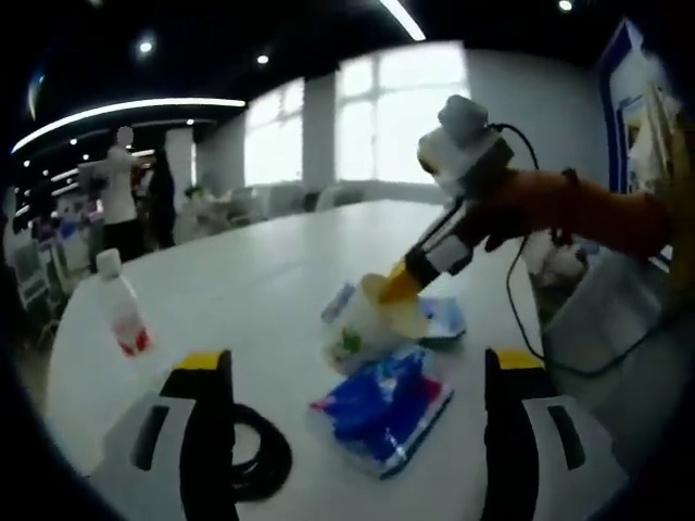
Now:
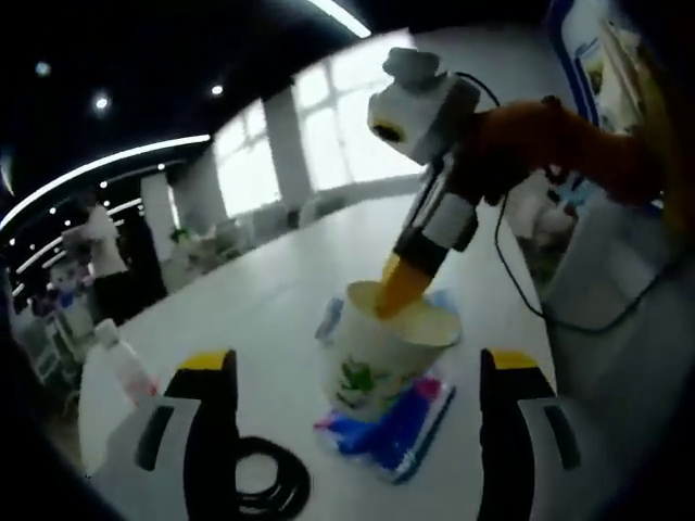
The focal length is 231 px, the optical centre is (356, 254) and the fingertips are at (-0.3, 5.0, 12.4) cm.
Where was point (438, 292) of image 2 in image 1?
[430, 300]
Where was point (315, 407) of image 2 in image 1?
[314, 386]
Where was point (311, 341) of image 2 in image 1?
[316, 321]
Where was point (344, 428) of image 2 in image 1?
[340, 411]
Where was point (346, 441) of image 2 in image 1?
[340, 424]
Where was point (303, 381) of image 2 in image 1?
[303, 358]
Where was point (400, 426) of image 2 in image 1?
[394, 419]
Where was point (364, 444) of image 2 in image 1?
[357, 431]
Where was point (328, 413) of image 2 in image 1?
[326, 394]
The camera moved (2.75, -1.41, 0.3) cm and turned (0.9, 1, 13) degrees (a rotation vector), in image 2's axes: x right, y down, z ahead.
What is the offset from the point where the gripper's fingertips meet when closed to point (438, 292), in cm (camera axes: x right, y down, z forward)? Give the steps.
Match in image 1: (430, 300)
Lens distortion: too large to triangulate
Depth ≈ 35.5 cm
Right of the camera ≈ 13.2 cm
Down from the camera ≈ 6.1 cm
Offset = (right, down, depth) - fingertips = (13.2, 6.1, 35.5) - (-0.3, 5.0, 12.4) = (13.5, 1.1, 23.1) cm
Between the fingers? no
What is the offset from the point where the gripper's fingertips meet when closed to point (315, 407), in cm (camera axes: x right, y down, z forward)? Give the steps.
Match in image 1: (314, 386)
Lens distortion: too large to triangulate
Depth ≈ 22.4 cm
Right of the camera ≈ -4.8 cm
Down from the camera ≈ 17.9 cm
Offset = (right, down, depth) - fingertips = (-4.8, 17.9, 22.4) - (-0.3, 5.0, 12.4) = (-4.5, 12.9, 10.0) cm
Between the fingers? no
